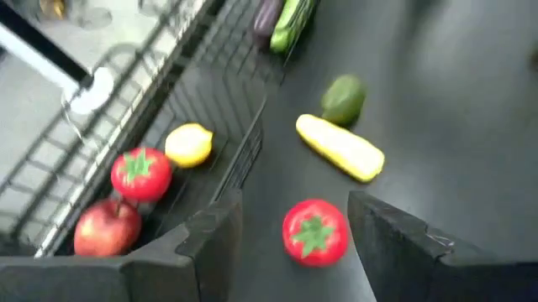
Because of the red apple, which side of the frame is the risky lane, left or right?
left
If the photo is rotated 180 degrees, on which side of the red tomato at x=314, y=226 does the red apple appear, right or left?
right
